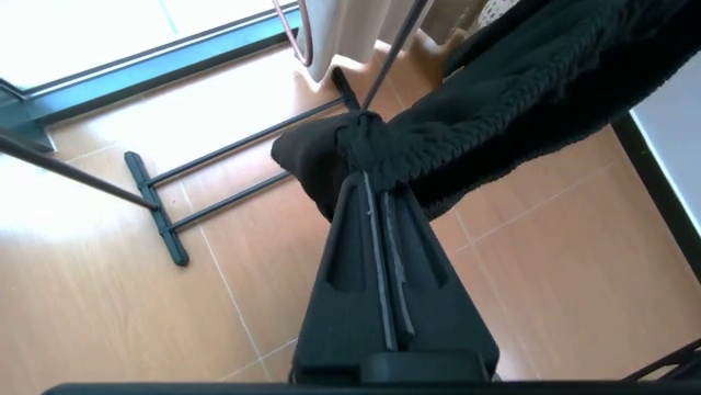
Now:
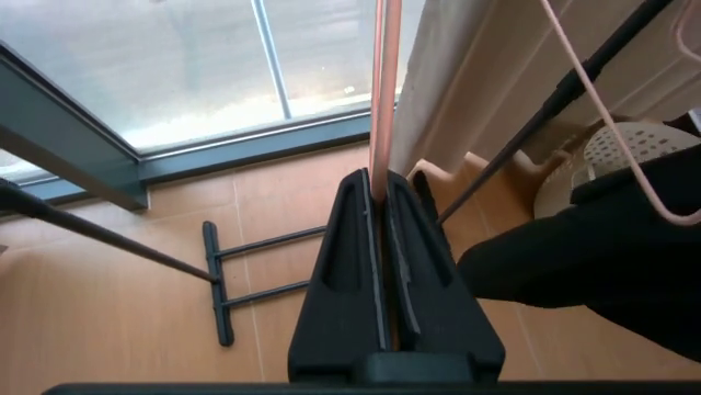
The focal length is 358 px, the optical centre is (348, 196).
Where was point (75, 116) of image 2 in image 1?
out of view
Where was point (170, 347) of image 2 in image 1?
[125, 279]
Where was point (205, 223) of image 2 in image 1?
[126, 154]
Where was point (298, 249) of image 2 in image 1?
[233, 161]
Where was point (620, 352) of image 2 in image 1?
[519, 197]
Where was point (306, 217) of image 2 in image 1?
[234, 129]
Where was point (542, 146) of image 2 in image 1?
[441, 24]
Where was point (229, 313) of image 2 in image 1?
[177, 235]
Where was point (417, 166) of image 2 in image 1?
[333, 62]
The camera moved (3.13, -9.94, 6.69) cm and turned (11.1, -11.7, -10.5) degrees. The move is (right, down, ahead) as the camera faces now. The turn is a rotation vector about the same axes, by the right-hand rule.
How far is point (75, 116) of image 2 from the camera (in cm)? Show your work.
Match in image 1: out of view, so can't triangulate
Depth ≈ 92.7 cm
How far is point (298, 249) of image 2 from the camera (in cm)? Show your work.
Match in image 1: (233, 161)
Lens distortion: small
Corrected for the turn = (233, 161) rotated by (-11.1, 11.7, 10.5) degrees = (311, 217)
Disparity in y = 217 - 249 = -32 px
Pixels from centre = 217 - 196 = 21 px
Depth = (focal length × move down - pixels from centre × move ahead) / disparity = (358 × (-9.94) - 21 × 6.69) / (-32) = (-3558.52 - 140.49) / (-32) = -3699.01 / (-32) = 115.6 cm
